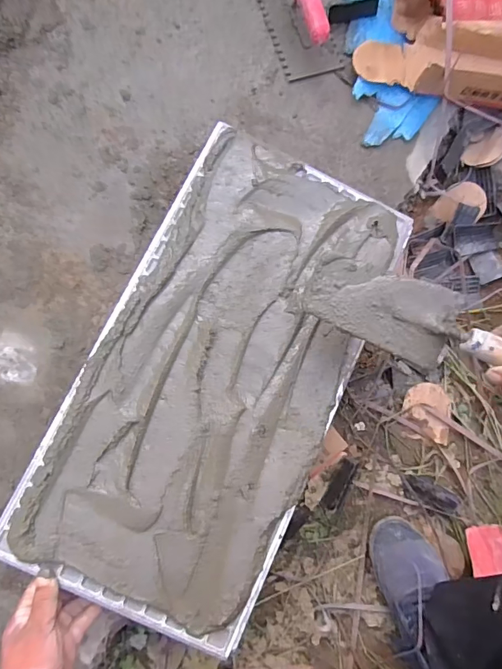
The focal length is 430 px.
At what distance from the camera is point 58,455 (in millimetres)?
493

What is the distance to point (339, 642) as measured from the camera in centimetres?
64.4

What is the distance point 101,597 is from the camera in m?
0.48

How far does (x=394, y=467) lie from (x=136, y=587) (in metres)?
0.44

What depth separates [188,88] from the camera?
0.74 meters

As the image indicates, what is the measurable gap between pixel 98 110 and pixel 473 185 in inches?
26.45

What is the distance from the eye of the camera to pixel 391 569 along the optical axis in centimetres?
63.3

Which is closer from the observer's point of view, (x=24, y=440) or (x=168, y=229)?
(x=168, y=229)

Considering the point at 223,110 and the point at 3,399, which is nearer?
the point at 3,399

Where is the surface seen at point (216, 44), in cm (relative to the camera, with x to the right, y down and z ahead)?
(-5.9, -50.5, 76.0)

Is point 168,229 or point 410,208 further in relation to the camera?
point 410,208

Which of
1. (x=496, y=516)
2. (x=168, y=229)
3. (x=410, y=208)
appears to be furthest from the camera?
(x=410, y=208)

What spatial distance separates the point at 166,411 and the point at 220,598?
22.0 cm

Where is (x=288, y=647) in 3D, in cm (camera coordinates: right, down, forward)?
(5.7, 48.1, 65.4)

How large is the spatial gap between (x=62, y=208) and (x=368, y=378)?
22.78 inches

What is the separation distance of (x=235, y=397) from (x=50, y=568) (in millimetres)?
278

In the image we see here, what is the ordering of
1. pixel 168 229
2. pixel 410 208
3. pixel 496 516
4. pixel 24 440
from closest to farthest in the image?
pixel 168 229 → pixel 24 440 → pixel 496 516 → pixel 410 208

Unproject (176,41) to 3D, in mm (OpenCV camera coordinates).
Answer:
(-127, -505, 753)

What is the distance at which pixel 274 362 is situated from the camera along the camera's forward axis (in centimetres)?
53.5

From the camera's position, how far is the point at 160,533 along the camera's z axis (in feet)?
1.60

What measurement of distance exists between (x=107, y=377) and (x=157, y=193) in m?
0.34

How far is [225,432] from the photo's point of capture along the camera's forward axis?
0.51 metres

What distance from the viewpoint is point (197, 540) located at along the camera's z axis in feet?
1.60
